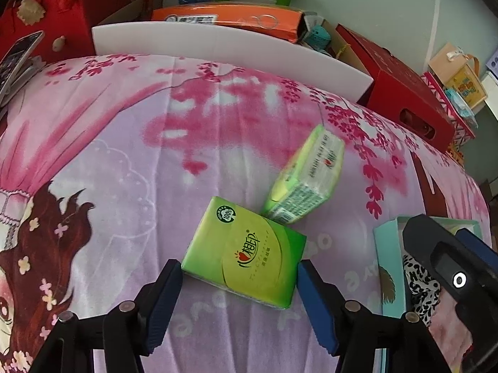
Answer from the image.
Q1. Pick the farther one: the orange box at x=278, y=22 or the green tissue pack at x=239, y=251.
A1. orange box

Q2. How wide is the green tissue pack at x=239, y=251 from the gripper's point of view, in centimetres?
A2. 6.2

